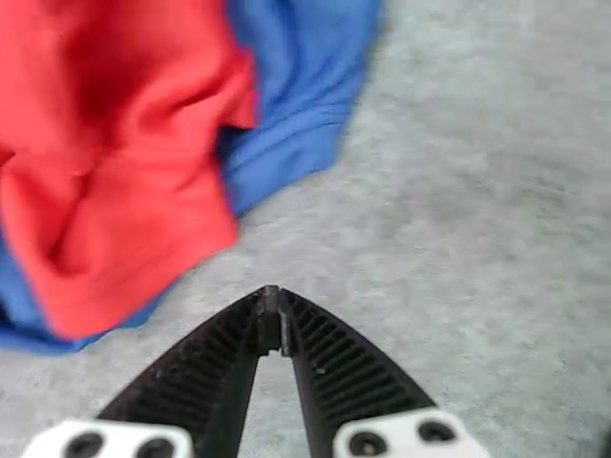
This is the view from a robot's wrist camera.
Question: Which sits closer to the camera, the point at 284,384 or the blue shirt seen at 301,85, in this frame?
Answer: The blue shirt seen at 301,85 is nearer the lens.

